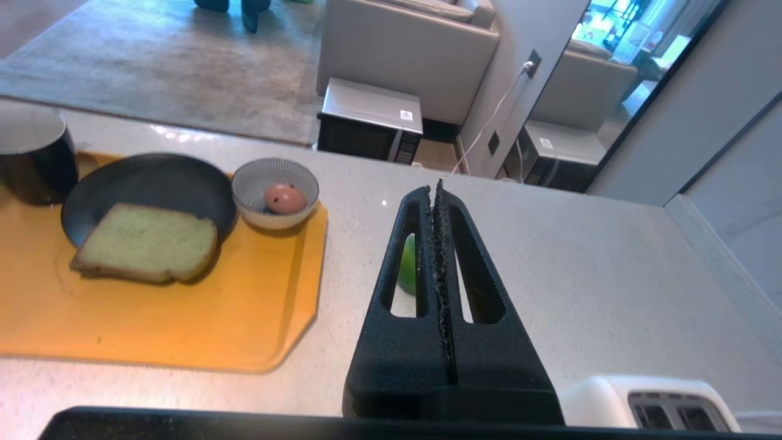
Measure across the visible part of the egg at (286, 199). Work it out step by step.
Physical size: about 5.6 cm
Edge pixels: (264, 199), (306, 199)
Apparent size = 306 - 264 = 42 px
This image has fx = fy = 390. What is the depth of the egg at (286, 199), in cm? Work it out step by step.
Depth = focal length * physical size / apparent size = 390 * 5.6 / 42 = 52.0 cm
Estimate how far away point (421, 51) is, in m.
1.988
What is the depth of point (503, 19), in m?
1.930
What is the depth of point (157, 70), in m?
2.109
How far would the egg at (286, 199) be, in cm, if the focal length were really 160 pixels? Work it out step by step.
Depth = focal length * physical size / apparent size = 160 * 5.6 / 42 = 21.3 cm
